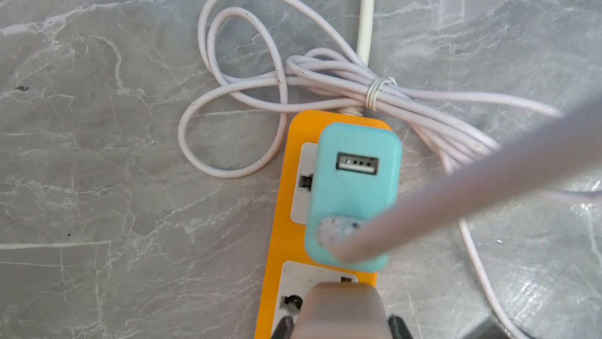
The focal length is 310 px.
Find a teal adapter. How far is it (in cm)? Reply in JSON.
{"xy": [359, 152], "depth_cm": 9.7}
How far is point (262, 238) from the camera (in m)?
0.174
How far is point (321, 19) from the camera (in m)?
0.175
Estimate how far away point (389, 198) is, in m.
0.096
